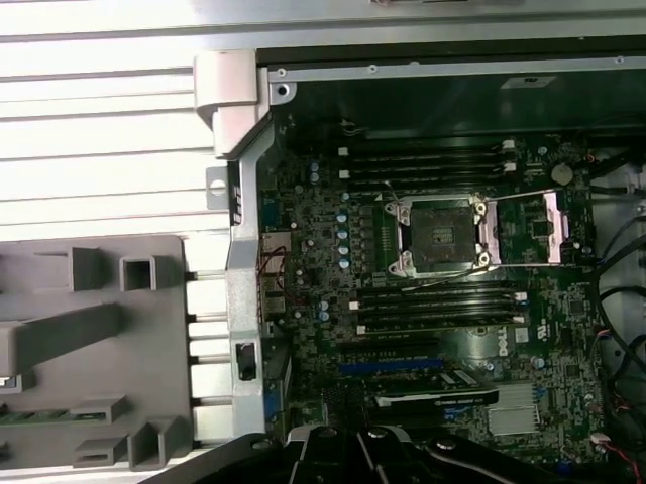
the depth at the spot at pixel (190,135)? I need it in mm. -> About 385 mm
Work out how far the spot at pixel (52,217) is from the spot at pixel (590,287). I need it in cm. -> About 51.1 cm
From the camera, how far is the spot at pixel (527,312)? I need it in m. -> About 0.365 m
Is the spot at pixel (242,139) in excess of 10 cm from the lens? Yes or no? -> Yes
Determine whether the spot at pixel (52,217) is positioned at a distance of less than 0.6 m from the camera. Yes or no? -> Yes
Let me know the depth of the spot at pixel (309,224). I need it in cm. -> About 36.3 cm
